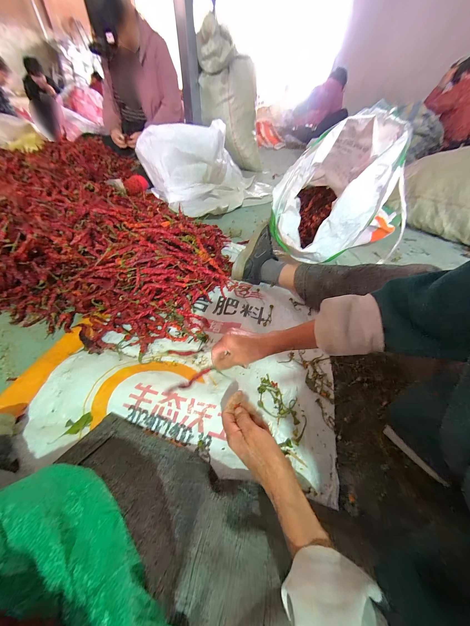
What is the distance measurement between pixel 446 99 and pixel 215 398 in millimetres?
2518

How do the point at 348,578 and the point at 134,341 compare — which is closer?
the point at 348,578

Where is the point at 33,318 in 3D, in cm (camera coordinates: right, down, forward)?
(-49.1, 1.3, 50.2)

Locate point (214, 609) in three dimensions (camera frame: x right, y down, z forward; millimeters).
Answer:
(-17, 251, 174)

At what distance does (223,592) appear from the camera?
18.4cm

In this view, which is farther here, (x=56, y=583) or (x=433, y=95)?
(x=433, y=95)

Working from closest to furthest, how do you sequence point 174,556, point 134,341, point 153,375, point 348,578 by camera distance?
point 348,578, point 174,556, point 153,375, point 134,341

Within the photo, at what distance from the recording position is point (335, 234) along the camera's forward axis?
20.91 inches

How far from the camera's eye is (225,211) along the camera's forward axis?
935 mm

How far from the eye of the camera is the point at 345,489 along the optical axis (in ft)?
1.023

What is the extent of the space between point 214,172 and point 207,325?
0.935 metres

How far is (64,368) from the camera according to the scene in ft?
1.299

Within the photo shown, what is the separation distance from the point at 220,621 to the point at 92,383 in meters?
0.355

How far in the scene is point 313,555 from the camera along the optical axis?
18.3cm

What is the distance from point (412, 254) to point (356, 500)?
2.878 feet

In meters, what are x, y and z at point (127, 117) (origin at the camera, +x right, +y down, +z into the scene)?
(-0.625, -1.132, 1.196)

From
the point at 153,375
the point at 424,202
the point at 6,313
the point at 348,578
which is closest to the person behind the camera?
the point at 348,578

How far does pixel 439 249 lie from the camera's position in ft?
2.831

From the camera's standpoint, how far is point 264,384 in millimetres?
402

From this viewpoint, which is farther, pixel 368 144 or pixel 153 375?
pixel 368 144

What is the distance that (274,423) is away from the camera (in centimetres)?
35.0

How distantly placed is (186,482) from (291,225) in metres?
0.633

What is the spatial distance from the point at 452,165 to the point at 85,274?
147.8 centimetres
